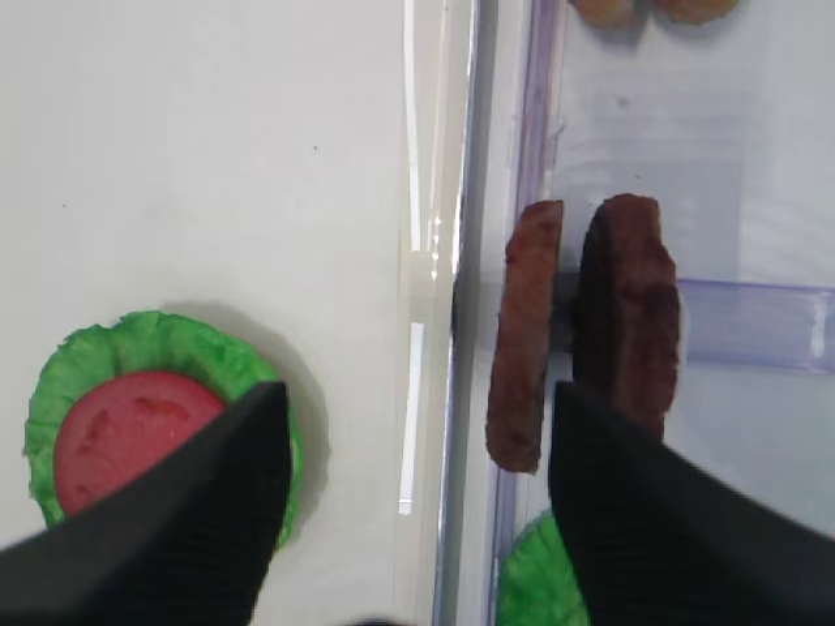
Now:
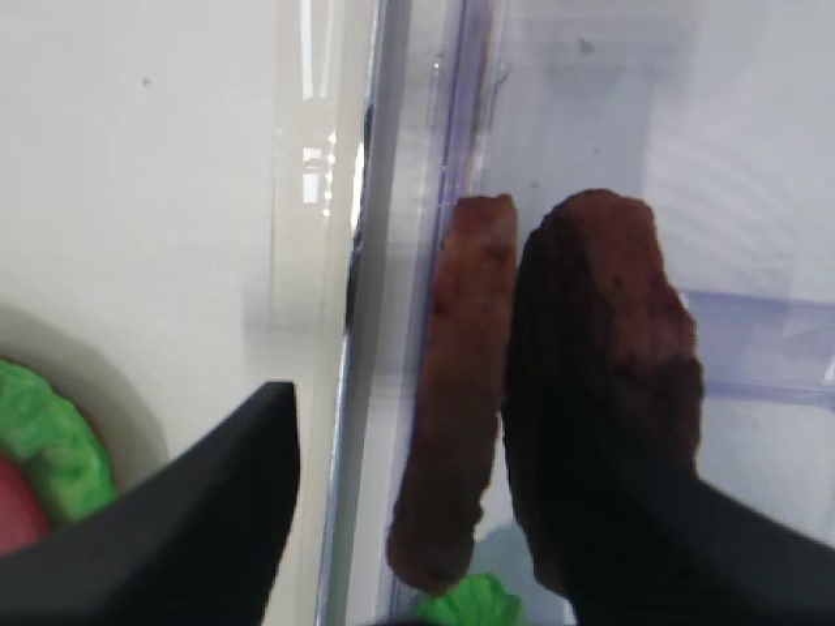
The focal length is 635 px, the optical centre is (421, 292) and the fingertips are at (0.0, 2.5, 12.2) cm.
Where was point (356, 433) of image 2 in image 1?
[463, 400]
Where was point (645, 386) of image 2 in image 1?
[637, 301]
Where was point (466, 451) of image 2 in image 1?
[530, 342]
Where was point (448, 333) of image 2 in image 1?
[516, 271]
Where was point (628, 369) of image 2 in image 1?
[626, 291]
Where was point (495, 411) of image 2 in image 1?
[545, 318]
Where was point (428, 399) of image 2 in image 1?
[505, 313]
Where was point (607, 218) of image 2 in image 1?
[624, 208]
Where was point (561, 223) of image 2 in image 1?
[600, 219]
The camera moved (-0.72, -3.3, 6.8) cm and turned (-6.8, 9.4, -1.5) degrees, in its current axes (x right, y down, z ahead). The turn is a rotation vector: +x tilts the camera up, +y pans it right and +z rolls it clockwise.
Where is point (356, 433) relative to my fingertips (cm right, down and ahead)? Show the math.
Same point in image 1: (463, 400)
Lens distortion: small
Corrected for the turn = (463, 400) rotated by (6.8, -9.4, 1.5) degrees = (357, 323)
Shift in y = 323 - 433 = -110 px
Pixels from centre = 323 - 292 = 31 px
Depth = (focal length * move down - pixels from centre * move ahead) / shift = (635 * (-3.3) - 31 * 6.8) / (-110) = (-2095.5 - 210.8) / (-110) = -2306.3 / (-110) = 21.0 cm
Right of the camera = (x - centre x) * depth / focal length = (356 - 421) * 21.0 / 635 = -2.1 cm
Down from the camera = (y - centre y) * depth / focal length = (433 - 292) * 21.0 / 635 = 4.7 cm
From the fingertips = (right, down, depth) - fingertips = (-2.1, 4.7, 21.0) - (0.0, 2.5, 12.2) = (-2.1, 2.2, 8.8) cm
Is that point where the fingertips would close? no
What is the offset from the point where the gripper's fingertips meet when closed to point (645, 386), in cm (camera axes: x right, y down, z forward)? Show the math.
Same point in image 1: (637, 301)
Lens distortion: small
Corrected for the turn = (637, 301) rotated by (6.8, -9.4, 1.5) degrees = (527, 231)
Shift in y = 231 - 386 = -155 px
Pixels from centre = 231 - 292 = -61 px
Depth = (focal length * move down - pixels from centre * move ahead) / shift = (635 * (-3.3) - (-61) * 6.8) / (-155) = (-2095.5 - (-414.8)) / (-155) = -1680.7 / (-155) = 10.8 cm
Right of the camera = (x - centre x) * depth / focal length = (645 - 421) * 10.8 / 635 = 3.8 cm
Down from the camera = (y - centre y) * depth / focal length = (386 - 292) * 10.8 / 635 = 1.6 cm
From the fingertips = (right, down, depth) - fingertips = (3.8, 1.6, 10.8) - (0.0, 2.5, 12.2) = (3.8, -0.9, -1.4) cm
Is that point where the fingertips would close? maybe
